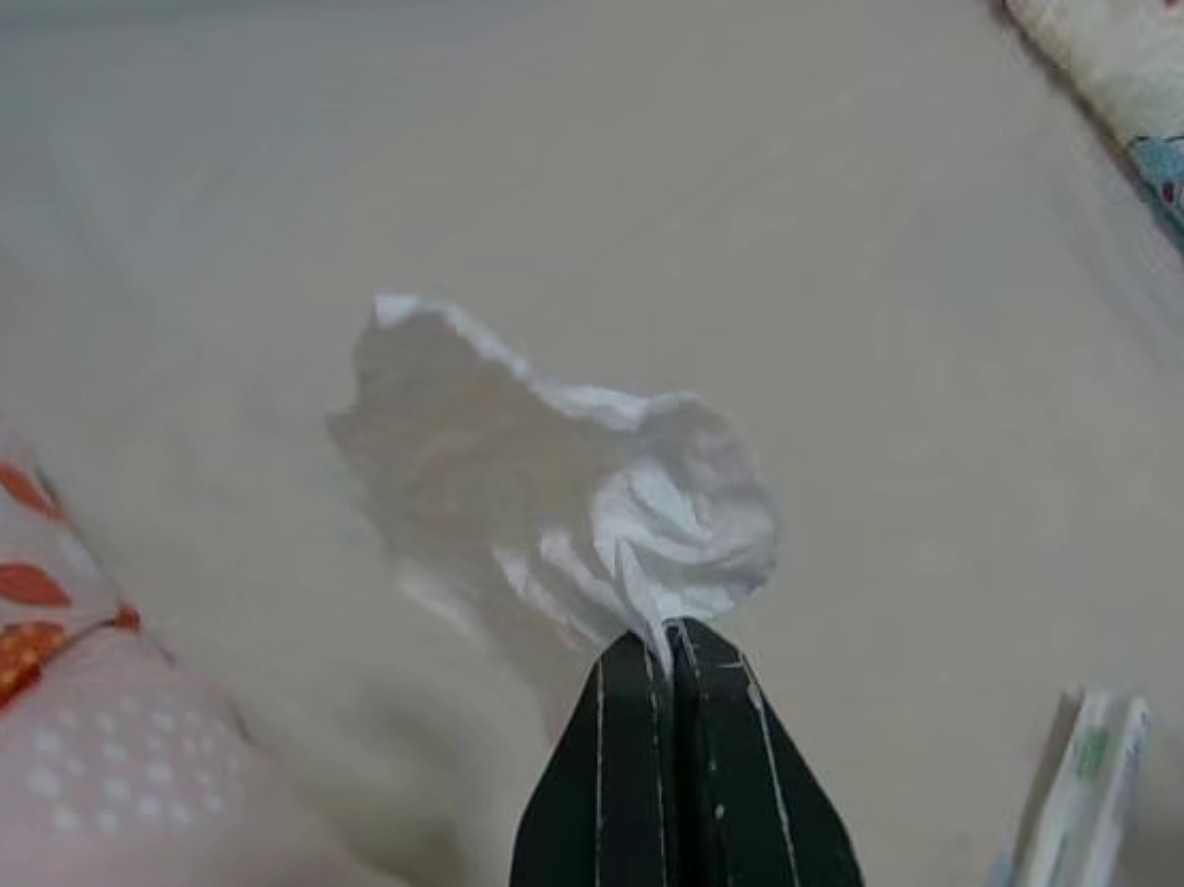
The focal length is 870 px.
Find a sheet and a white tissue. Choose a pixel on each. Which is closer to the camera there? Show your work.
Sheet: pixel (837, 218), depth ≈ 56.6 cm
White tissue: pixel (557, 517), depth ≈ 11.7 cm
Comparison: 11.7 < 56.6
Closer to the camera: white tissue
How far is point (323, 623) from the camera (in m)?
0.399
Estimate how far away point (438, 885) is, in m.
0.335
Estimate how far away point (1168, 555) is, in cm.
41.7
